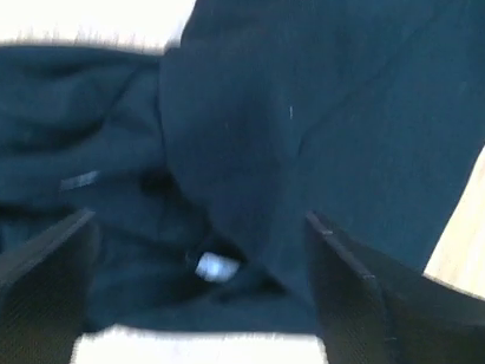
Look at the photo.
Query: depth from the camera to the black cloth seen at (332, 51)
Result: About 21.3 cm.
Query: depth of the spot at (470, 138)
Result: About 24.2 cm.
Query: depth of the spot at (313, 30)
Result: About 20.8 cm.
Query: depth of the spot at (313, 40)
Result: About 20.9 cm.
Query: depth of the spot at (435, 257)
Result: About 26.1 cm.
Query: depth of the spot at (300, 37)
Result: About 20.7 cm.
